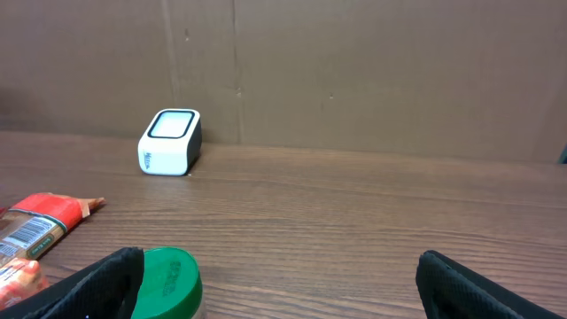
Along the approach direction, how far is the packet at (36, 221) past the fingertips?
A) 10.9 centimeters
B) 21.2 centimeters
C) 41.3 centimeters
B) 21.2 centimeters
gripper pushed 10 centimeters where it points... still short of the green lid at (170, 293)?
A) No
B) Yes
A) No
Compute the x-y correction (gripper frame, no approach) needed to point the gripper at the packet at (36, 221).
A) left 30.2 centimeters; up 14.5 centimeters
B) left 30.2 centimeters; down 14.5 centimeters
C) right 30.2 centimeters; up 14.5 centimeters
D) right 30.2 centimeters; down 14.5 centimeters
B) left 30.2 centimeters; down 14.5 centimeters
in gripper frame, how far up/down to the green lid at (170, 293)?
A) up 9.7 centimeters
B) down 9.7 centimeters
B) down 9.7 centimeters
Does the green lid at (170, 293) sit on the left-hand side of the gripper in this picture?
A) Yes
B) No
A) Yes
